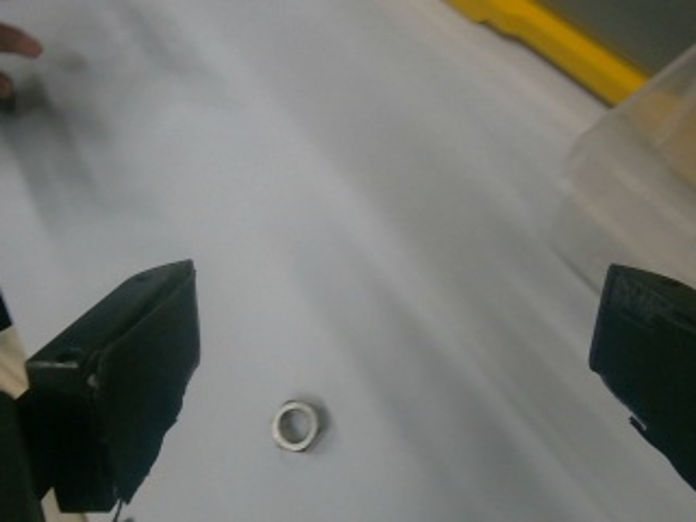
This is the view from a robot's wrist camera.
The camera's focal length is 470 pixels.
(1) Give the depth of the organizer at (x=551, y=44) relative to the camera.
Solution: 25.9 cm
(2) As seen in the photo, which lies farther from the camera: the nut at (x=296, y=425) or pixel (x=33, y=286)?
Solution: Pixel (x=33, y=286)
(3) How far does the camera sit from the drawer at (x=692, y=164)?
Solution: 21.1 cm
